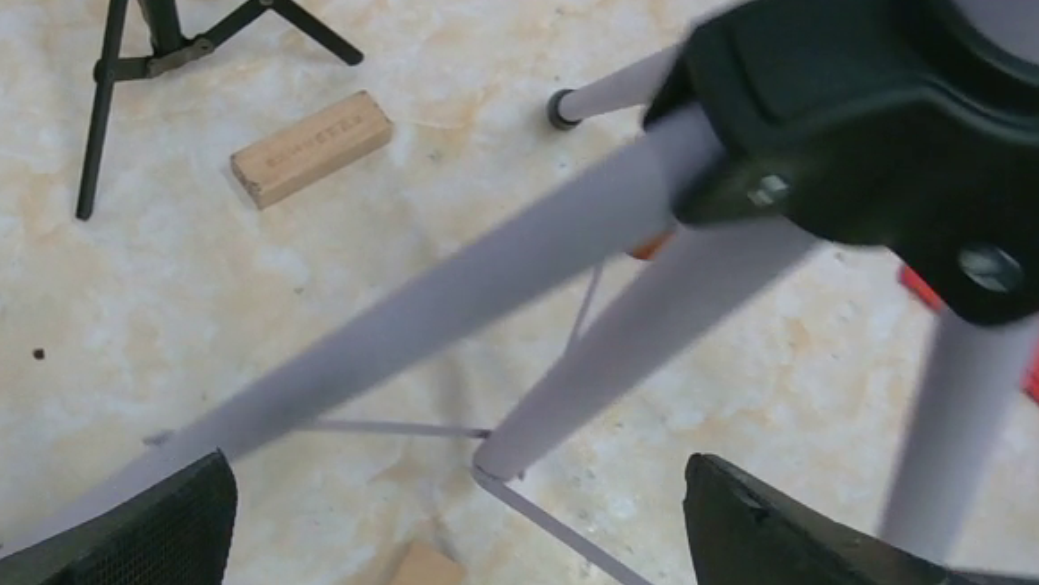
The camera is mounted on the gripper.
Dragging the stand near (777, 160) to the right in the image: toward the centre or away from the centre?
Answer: away from the centre
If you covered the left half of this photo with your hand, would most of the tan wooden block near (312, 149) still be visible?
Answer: no
